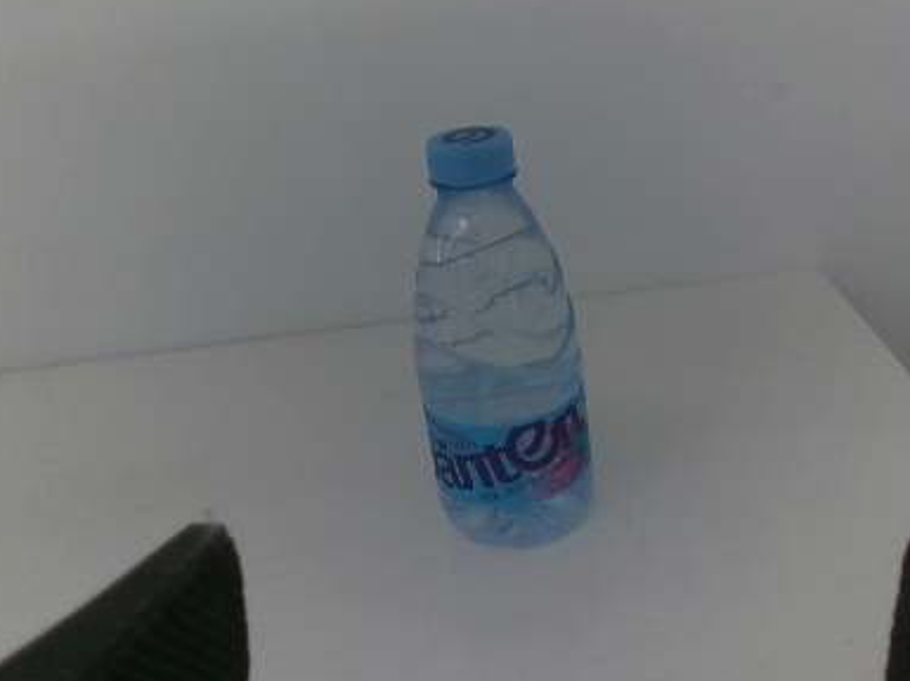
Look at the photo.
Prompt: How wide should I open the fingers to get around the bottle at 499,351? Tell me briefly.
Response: Somewhere near 6.1 cm.

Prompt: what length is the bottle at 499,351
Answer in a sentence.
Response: It's about 16.7 cm long.

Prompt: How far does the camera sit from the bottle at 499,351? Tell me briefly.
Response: 39.6 cm or so.

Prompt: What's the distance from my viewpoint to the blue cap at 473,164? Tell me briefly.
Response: 37.6 cm.

